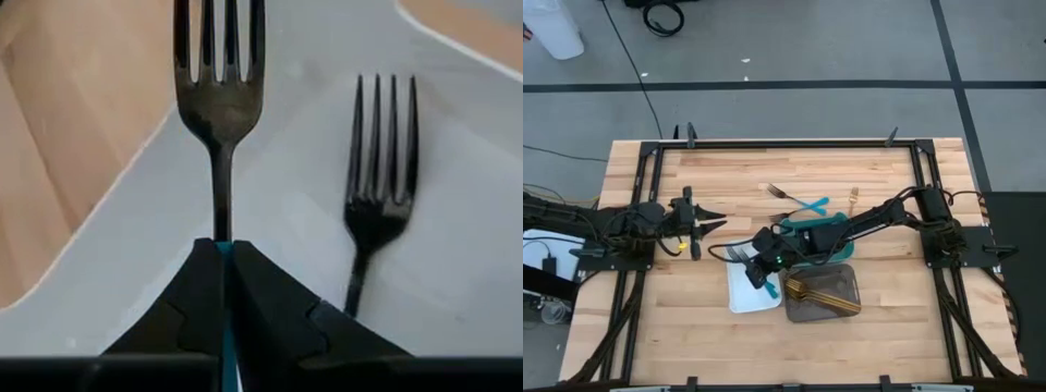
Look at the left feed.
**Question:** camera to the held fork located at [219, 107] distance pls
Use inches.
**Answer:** 4.2 in

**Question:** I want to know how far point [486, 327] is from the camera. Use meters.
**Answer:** 0.151 m

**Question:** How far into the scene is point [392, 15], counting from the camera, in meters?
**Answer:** 0.186 m

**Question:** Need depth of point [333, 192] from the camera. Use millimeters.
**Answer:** 180 mm

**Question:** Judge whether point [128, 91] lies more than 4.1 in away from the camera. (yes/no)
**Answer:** Yes

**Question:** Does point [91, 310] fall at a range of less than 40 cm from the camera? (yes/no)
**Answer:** Yes

